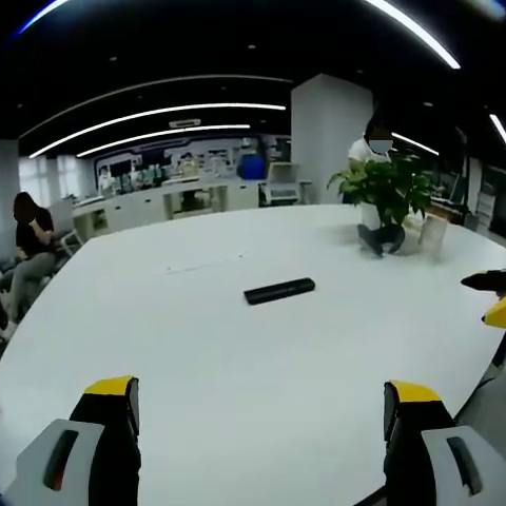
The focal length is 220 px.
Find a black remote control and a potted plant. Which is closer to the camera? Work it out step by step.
Black remote control: pixel (279, 291), depth ≈ 43.5 cm
Potted plant: pixel (387, 191), depth ≈ 61.0 cm
Depths: 43.5 < 61.0
Closer to the camera: black remote control
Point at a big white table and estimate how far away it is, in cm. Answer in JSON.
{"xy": [232, 358], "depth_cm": 30.1}
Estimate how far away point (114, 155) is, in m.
3.59
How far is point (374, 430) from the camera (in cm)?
18.4
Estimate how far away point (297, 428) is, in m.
0.20
